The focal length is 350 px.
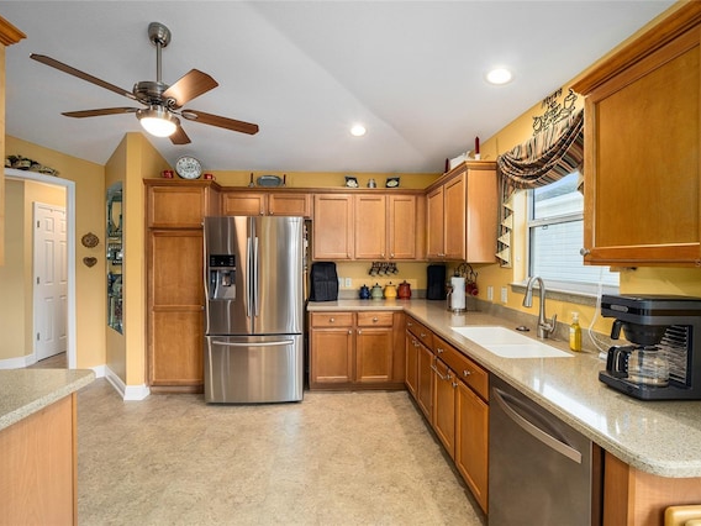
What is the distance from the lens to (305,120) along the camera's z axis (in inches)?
125

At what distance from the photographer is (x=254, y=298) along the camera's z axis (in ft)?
10.8

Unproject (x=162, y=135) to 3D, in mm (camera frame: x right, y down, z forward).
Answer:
(-1201, -814, 2199)

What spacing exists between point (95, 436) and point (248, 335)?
4.49ft

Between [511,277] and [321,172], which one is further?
[321,172]

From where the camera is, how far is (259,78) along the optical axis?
8.50 ft

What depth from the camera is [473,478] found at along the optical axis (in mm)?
1892

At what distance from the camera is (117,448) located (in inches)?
99.6

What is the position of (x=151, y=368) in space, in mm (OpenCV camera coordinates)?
(-2010, 1063, 3471)

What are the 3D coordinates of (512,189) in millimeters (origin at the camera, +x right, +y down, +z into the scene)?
(1245, -564, 2703)

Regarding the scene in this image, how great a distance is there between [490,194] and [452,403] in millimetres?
1667

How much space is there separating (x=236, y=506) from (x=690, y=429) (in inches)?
82.0

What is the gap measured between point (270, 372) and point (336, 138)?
7.79ft

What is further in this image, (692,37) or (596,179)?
(596,179)

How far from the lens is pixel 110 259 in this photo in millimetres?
3774

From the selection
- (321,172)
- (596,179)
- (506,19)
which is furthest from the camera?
(321,172)

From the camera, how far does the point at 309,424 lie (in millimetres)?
2927

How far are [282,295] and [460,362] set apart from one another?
6.00 feet

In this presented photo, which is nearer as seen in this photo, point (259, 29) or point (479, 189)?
point (259, 29)

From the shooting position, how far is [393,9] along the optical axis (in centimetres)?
182

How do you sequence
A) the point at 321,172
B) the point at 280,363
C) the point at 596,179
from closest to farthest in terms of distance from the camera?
the point at 596,179 < the point at 280,363 < the point at 321,172

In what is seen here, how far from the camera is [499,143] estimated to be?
2956 millimetres

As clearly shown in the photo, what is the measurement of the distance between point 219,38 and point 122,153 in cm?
192
